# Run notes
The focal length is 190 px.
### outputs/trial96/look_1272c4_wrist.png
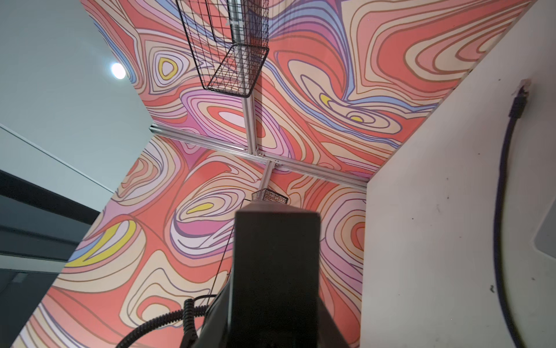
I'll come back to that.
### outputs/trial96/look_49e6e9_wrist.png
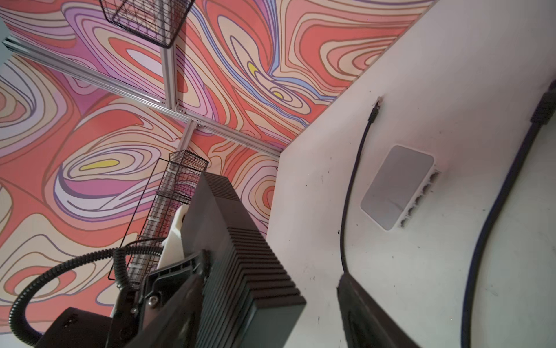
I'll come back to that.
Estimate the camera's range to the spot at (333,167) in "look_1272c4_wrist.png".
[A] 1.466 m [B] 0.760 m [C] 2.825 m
B
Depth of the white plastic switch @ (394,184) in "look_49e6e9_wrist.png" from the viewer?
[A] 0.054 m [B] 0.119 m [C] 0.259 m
C
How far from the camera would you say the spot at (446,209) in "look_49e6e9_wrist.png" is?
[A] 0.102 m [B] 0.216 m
B
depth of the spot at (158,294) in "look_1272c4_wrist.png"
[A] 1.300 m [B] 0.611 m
B
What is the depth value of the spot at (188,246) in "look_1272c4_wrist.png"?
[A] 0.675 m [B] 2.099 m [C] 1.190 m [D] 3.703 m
A
